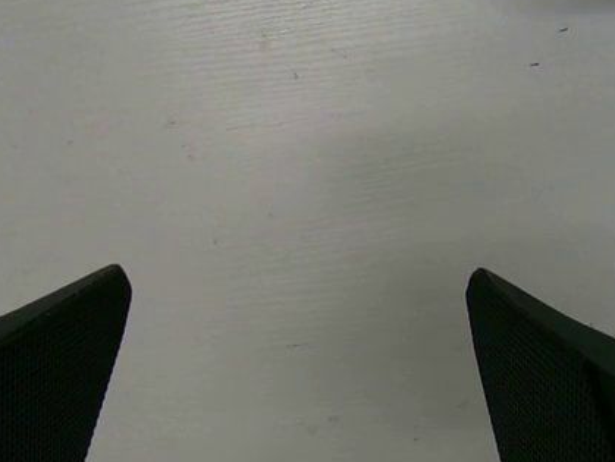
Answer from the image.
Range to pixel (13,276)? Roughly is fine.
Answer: I'd estimate 37 cm.
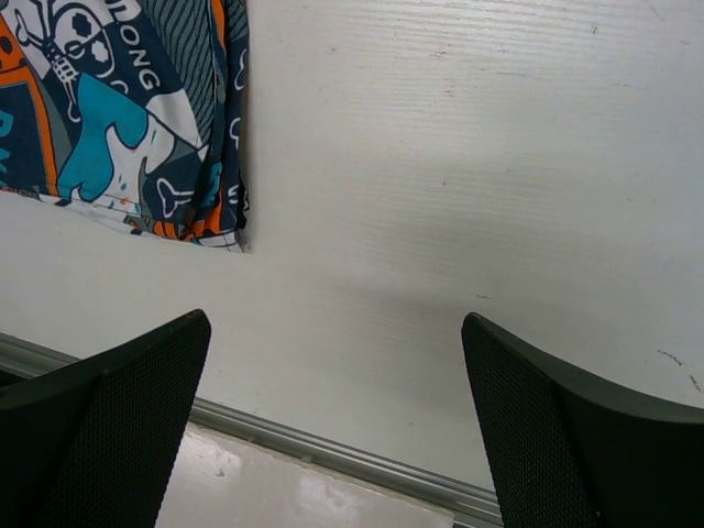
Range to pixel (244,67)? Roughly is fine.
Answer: I'd estimate 28 cm.
